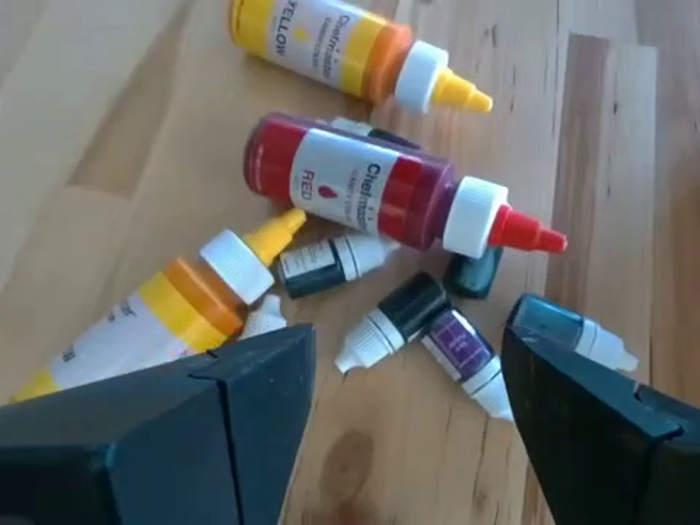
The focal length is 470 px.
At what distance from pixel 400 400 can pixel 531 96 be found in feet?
0.505

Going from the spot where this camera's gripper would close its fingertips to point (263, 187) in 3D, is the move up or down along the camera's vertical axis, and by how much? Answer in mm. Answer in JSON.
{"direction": "up", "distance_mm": 48}

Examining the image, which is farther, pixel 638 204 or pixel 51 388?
pixel 638 204

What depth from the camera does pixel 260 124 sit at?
18.3cm

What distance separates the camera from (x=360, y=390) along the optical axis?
7.22 inches

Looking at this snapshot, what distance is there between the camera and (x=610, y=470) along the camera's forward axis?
6.6cm

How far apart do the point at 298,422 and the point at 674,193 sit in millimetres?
203

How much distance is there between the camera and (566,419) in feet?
0.253

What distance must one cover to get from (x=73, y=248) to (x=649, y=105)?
0.270 meters

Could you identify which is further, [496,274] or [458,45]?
[458,45]

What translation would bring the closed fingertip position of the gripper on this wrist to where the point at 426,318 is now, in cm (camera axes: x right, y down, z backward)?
(1.4, 0.2, -6.7)

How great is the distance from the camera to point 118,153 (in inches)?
8.64

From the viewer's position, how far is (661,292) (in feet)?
0.628

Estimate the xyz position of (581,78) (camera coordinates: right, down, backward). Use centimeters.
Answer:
(11.3, -9.0, -22.5)

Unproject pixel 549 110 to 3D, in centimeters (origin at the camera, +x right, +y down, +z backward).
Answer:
(9.4, -7.2, -22.0)

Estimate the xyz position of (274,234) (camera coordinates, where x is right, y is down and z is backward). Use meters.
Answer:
(-0.028, -0.011, -0.180)

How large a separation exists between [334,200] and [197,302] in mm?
60

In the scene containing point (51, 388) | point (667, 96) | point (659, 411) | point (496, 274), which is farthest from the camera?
point (667, 96)

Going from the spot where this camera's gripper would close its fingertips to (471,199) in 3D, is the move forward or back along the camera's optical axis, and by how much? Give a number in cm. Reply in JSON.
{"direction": "forward", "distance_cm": 5.1}

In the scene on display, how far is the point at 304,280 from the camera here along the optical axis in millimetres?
181

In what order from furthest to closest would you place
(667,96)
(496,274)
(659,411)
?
(667,96) > (496,274) > (659,411)

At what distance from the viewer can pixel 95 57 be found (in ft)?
0.777

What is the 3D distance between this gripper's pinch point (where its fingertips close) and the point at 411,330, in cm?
6.7

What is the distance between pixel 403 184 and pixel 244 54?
4.95 inches

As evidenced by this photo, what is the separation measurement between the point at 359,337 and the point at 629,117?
0.545 ft

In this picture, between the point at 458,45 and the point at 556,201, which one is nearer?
the point at 556,201

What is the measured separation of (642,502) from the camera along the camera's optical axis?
0.195 feet
